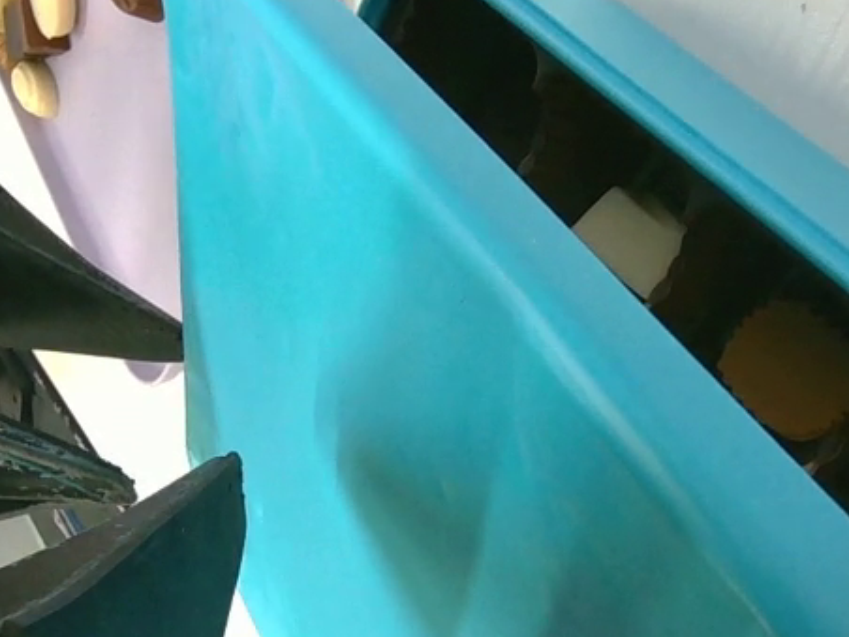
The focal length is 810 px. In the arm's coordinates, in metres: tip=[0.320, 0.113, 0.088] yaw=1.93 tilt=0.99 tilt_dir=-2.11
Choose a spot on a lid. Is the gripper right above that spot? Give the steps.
Lid: at (583, 549)
Spot straight below the gripper: (445, 471)
Offset right in the image ≈ 0.053 m
Offset up in the image ≈ 0.009 m, ignoring height (the point only appears below the landing spot because of the viewpoint)
Image right, in the arm's axes = (cos(yaw), sin(yaw)) = (cos(1.93), sin(1.93)) = (-0.352, 0.936)
Image up, in the arm's axes = (-sin(yaw), cos(yaw)) = (-0.936, -0.352)
Move = offset right * image right + offset up * image up = 0.053 * (-0.352, 0.936) + 0.009 * (-0.936, -0.352) = (-0.027, 0.046) m
New position = tip + move = (0.320, 0.113) + (-0.027, 0.046) = (0.293, 0.159) m
Length of the move = sqrt((-0.027)^2 + 0.046^2) = 0.053 m
Lined up (within 0.02 m)? 0.053 >= 0.02, so no
